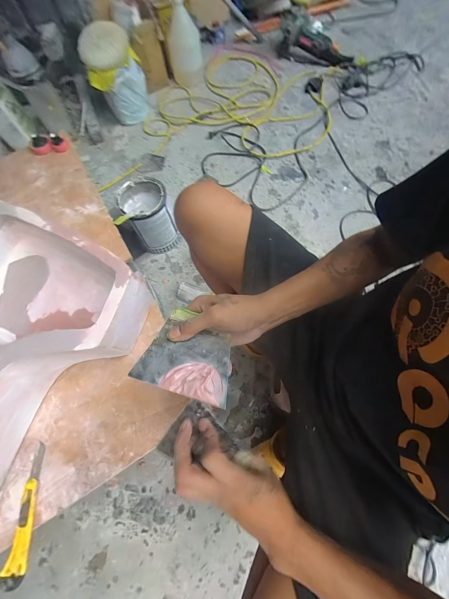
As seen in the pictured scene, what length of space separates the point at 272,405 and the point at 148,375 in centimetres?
51.3

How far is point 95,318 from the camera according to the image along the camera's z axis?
1.583 ft

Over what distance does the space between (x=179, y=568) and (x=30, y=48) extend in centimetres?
196.9

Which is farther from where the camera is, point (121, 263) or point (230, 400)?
point (230, 400)

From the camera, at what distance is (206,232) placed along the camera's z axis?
0.399 metres

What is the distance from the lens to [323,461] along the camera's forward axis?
36.2 cm

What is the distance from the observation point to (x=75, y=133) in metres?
1.080

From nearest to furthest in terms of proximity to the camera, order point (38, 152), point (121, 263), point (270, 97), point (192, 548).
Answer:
1. point (121, 263)
2. point (192, 548)
3. point (38, 152)
4. point (270, 97)

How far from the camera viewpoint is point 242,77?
1.169 meters

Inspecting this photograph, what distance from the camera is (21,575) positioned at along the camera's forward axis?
0.385 m

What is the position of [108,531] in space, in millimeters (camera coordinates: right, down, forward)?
(-302, 605, 622)

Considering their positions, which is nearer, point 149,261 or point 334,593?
point 334,593

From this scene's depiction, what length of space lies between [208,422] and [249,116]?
127.9cm

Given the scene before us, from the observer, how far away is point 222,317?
0.922ft

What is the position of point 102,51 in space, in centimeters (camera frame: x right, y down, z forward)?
(-46.9, -94.8, 91.3)

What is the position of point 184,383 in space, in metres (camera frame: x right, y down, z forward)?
(-0.044, 0.094, 0.267)

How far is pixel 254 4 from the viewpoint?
112.1 cm

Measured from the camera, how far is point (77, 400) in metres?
0.482

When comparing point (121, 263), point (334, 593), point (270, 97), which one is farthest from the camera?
point (270, 97)

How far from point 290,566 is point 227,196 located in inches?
19.07

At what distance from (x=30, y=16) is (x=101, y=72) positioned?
0.406 meters

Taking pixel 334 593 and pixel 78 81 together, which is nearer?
pixel 334 593

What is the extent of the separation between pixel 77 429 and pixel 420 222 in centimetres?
66.3
